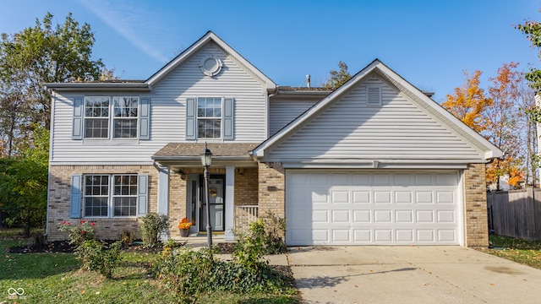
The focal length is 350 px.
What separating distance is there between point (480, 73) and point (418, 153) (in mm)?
12726

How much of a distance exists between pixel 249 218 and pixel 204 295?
514 cm

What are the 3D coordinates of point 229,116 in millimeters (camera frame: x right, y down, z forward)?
(-1537, -1347, 13148)

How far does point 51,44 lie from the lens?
80.9 ft

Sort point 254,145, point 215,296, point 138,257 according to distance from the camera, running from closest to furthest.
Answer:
1. point 215,296
2. point 138,257
3. point 254,145

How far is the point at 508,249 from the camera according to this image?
1043 centimetres

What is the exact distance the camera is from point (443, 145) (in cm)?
1076

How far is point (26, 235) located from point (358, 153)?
43.6 feet

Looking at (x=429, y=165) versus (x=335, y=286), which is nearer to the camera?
(x=335, y=286)

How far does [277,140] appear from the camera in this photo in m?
10.5

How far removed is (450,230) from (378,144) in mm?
3422

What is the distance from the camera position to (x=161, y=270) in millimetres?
6172

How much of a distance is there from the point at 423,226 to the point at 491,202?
6.54 metres

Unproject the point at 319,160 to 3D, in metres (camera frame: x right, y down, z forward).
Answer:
(1.50, 0.27, 10.63)

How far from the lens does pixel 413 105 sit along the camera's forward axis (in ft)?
35.8

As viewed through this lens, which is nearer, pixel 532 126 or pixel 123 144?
pixel 123 144

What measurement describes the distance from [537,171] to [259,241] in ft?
73.7

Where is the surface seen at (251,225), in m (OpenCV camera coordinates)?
(-0.45, 1.74, 8.26)

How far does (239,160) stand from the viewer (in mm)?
11367

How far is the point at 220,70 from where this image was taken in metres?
13.3

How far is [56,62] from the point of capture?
25.4 metres

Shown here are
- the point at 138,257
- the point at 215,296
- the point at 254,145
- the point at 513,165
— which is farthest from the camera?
the point at 513,165

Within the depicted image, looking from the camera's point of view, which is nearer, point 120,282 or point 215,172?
point 120,282
